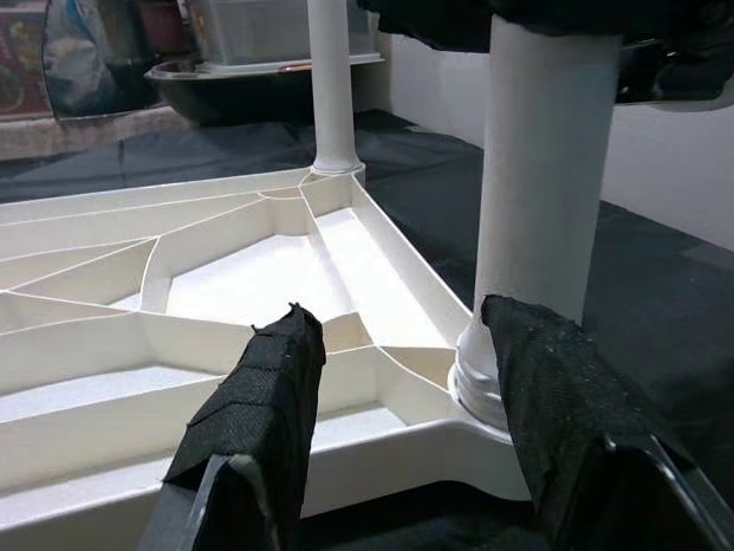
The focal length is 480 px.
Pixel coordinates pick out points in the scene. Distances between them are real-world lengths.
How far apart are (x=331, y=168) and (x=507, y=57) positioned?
333mm

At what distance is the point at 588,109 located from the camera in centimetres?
12.9

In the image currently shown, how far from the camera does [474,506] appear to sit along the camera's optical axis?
16.1 cm

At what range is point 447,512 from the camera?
159 mm

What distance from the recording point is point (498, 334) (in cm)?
9.7

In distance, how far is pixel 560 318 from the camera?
85mm

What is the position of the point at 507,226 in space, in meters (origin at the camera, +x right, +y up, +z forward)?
(0.041, 0.014, 0.141)

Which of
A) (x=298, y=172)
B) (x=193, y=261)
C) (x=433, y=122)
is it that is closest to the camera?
(x=193, y=261)

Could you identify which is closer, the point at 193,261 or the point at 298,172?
the point at 193,261

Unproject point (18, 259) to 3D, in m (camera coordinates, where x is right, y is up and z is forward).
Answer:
(-0.218, 0.010, 0.304)

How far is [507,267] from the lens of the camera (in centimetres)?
14.4

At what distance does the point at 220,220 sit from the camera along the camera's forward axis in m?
0.359

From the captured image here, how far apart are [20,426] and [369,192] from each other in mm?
368

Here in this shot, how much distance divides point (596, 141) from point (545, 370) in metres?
0.086

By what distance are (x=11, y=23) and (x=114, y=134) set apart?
240mm

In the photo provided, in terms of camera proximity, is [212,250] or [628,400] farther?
[212,250]

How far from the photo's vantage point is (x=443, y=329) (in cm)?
24.0

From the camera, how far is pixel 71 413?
0.555ft

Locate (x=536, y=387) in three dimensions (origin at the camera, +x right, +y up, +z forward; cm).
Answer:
(2.8, -1.8, 7.9)

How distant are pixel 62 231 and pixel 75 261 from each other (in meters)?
0.066

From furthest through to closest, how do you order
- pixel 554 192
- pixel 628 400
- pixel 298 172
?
pixel 298 172
pixel 554 192
pixel 628 400

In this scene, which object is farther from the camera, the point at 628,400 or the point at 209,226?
the point at 209,226

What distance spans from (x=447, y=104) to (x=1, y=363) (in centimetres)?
63.0
